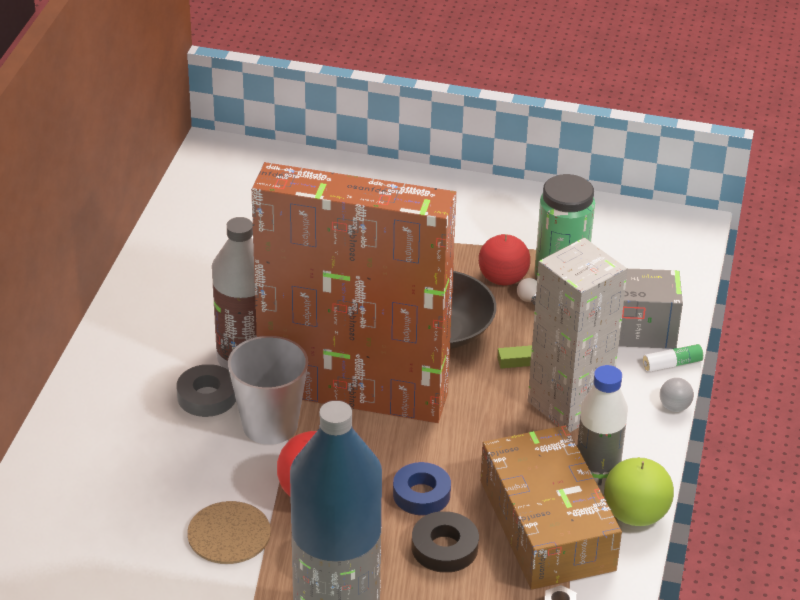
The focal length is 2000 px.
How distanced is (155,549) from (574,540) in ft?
1.472

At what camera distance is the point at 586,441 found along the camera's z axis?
2172 mm

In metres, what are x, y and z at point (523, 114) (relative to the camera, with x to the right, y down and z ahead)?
(0.161, -0.241, 2.599)

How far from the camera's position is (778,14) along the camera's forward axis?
15.283 ft

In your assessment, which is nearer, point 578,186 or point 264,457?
point 264,457

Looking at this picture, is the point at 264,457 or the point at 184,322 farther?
the point at 184,322

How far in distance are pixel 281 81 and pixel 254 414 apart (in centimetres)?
60.0

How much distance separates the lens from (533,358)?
2.280 m

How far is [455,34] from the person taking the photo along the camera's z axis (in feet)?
14.986

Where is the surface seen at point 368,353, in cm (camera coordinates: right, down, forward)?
(-3.6, 6.0, 225.3)

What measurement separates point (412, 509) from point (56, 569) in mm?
388

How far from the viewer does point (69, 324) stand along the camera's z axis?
7.830 feet

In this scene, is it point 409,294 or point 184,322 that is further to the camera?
point 184,322

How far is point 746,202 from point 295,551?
7.676ft

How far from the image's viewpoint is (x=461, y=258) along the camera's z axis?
253.1cm

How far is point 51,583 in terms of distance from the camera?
210.2 cm

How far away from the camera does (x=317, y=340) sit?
2258 mm
